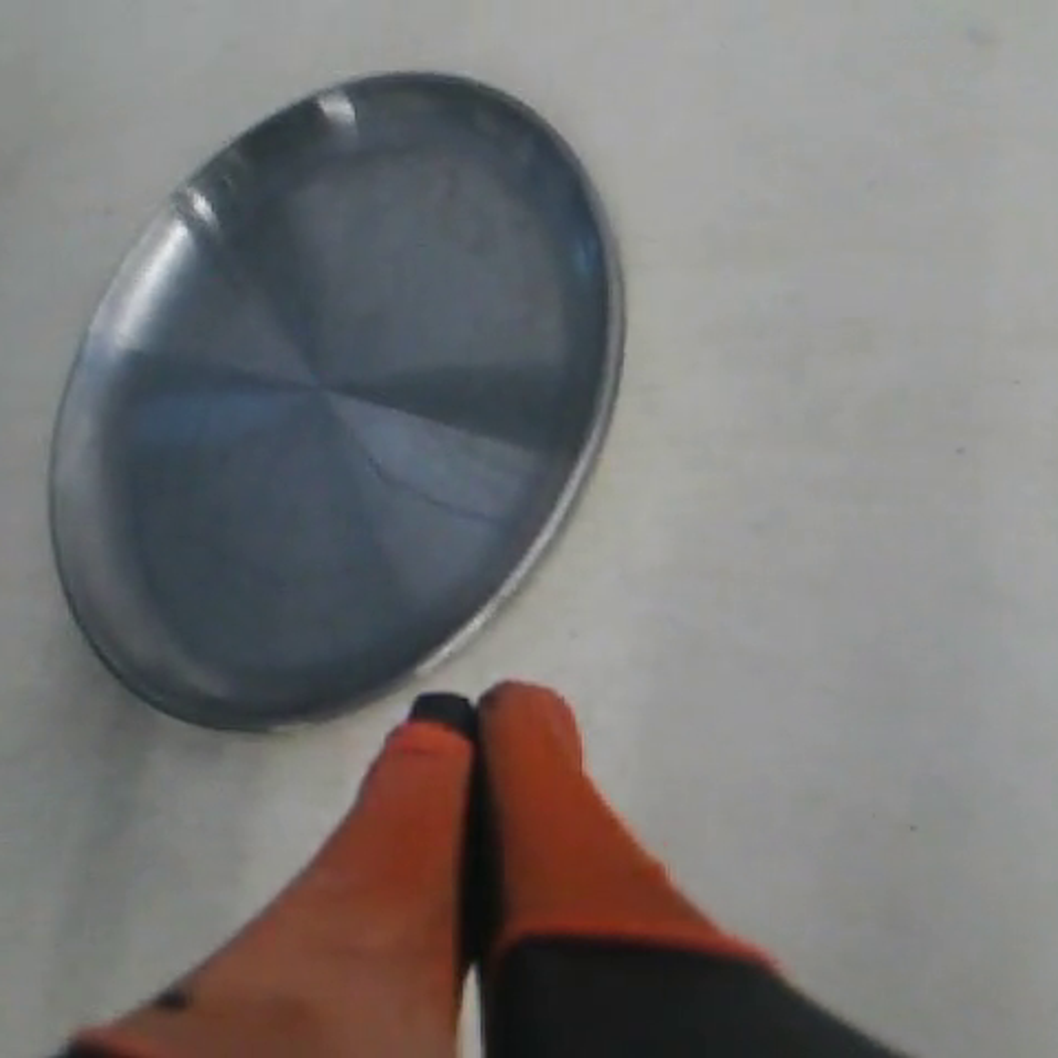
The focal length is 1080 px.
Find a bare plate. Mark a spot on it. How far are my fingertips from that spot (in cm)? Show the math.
Where the fingertips would meet: pixel (478, 771), depth ≈ 12.0 cm
Bare plate: pixel (331, 400), depth ≈ 42.9 cm
Forward = object depth - fingertip depth = 42.9 - 12.0 = 30.9 cm
Right of the fingertips ≈ -5.9 cm
Down from the fingertips ≈ -6.5 cm
Straight-line distance = √(forward² + right² + down²) = √(30.9² + (-5.9)² + (-6.5)²) = 32.1 cm
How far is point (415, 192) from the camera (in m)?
0.443
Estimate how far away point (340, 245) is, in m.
0.455
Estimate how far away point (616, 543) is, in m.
0.346
